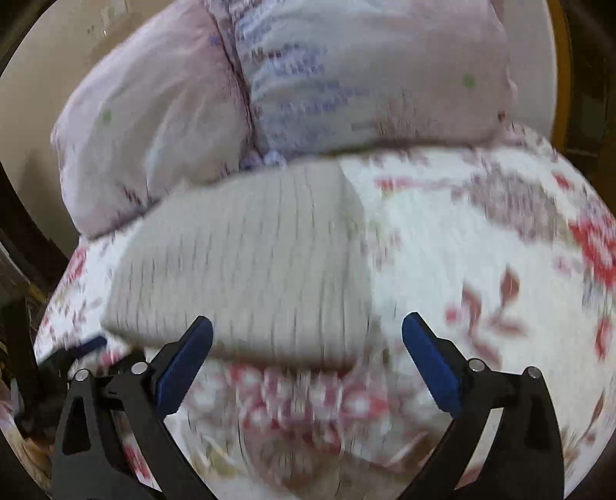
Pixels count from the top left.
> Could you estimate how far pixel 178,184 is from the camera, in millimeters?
Close to 342 millimeters.
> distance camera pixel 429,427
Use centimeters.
The camera is 11.1 centimeters from pixel 429,427.
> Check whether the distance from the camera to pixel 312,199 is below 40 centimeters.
yep
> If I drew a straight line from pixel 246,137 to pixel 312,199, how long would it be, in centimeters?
About 19.7 centimeters, straight-line.
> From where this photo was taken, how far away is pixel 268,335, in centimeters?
It's 15.0 centimeters away.
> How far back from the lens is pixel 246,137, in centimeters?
I'd estimate 34.7 centimeters.
